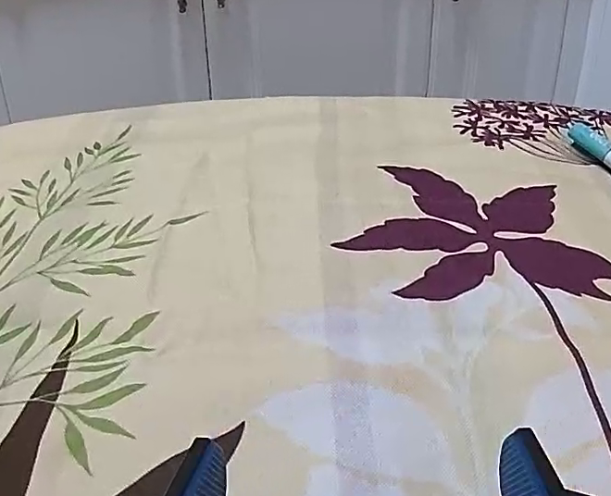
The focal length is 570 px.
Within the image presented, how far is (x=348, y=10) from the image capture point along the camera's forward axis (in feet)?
3.352

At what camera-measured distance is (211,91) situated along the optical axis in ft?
3.580

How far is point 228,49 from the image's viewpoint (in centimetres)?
104.7

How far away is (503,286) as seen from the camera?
0.227 meters

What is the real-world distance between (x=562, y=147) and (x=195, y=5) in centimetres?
84.5

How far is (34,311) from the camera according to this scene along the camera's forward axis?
22.7 cm

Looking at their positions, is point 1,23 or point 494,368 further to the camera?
point 1,23

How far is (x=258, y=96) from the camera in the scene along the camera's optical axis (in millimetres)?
1110

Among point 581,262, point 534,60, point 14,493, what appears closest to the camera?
point 14,493

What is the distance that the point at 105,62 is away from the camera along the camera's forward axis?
1.025 meters

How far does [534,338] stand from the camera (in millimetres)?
202

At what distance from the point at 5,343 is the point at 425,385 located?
6.65 inches

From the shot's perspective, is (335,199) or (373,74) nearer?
(335,199)

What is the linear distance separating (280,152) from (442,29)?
0.862m

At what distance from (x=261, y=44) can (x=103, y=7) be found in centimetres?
31.8

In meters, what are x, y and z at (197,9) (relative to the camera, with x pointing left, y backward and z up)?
(0.209, -0.992, 0.450)

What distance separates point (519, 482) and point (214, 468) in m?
0.062

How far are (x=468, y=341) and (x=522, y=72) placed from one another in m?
1.084

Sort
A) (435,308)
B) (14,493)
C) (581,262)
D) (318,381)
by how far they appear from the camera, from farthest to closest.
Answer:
(581,262) → (435,308) → (318,381) → (14,493)

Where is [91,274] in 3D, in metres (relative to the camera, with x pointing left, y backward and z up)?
(0.098, -0.246, -0.010)

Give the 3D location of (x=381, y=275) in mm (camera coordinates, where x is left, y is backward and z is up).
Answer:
(-32, -236, -11)

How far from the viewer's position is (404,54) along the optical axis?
3.554 feet

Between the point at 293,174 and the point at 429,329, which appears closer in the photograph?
the point at 429,329
